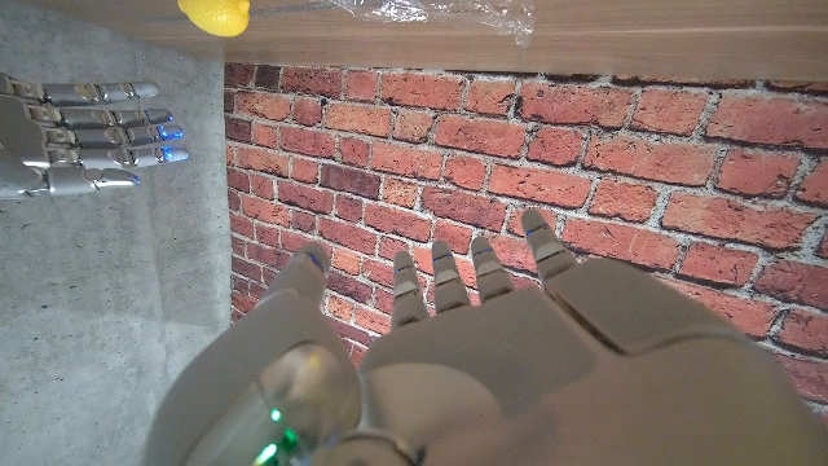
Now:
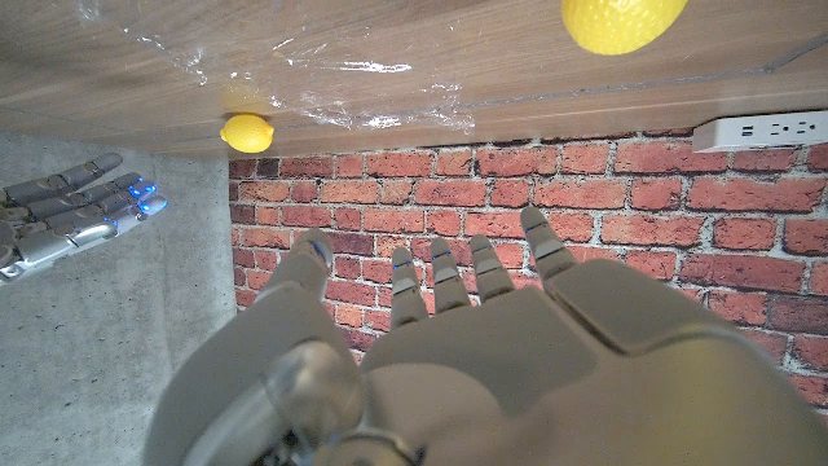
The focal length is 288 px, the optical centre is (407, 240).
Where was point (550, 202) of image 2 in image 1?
[605, 165]
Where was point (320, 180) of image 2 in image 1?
[325, 100]
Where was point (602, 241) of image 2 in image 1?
[662, 225]
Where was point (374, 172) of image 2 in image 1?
[389, 98]
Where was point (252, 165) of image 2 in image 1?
[251, 71]
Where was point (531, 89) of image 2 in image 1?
out of view
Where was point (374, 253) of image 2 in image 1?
[379, 196]
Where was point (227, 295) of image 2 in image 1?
[221, 218]
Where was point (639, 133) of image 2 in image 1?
[760, 84]
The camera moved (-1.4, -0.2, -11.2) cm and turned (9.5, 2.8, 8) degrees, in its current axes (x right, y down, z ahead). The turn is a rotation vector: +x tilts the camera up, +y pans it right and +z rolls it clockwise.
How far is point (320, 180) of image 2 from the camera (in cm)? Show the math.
Same point in image 1: (325, 100)
Lens distortion: small, but non-square pixels can throw off triangulation
Estimated depth: about 85.2 cm
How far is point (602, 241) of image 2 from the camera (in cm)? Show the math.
Same point in image 1: (662, 225)
Lens distortion: small
Corrected for the turn = (662, 225) rotated by (-9.5, -2.8, -8) degrees = (636, 239)
Parallax in x = 636 - 602 = 34 px
Pixels from centre = 636 - 407 = 229 px
Depth = (focal length * move right - pixels from centre * move ahead) / parallax = (288 * (-1.4) - 229 * (-11.2)) / 34 = (-403.2 - (-2564.8)) / 34 = 2161.6 / 34 = 63.6 cm
